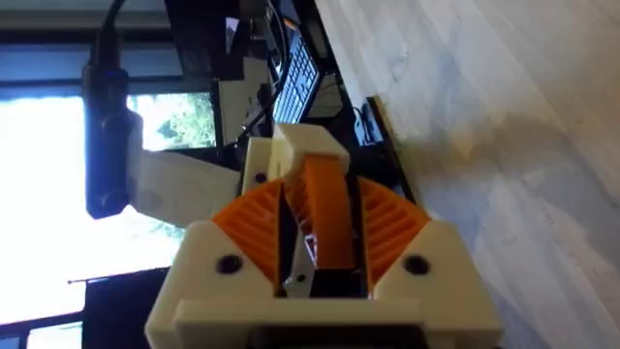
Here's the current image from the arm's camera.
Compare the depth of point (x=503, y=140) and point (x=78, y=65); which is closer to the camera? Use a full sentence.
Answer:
Of point (x=503, y=140) and point (x=78, y=65), nearest the camera position is point (x=503, y=140).
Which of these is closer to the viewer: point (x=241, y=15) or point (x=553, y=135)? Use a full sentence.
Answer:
Of point (x=241, y=15) and point (x=553, y=135), the shallower in depth is point (x=553, y=135).
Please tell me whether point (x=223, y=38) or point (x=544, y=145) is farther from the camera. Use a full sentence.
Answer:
When point (x=223, y=38) and point (x=544, y=145) are compared by camera distance, the farther is point (x=223, y=38).
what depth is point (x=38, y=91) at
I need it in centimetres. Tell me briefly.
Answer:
The scene depth at point (x=38, y=91) is 300 cm.
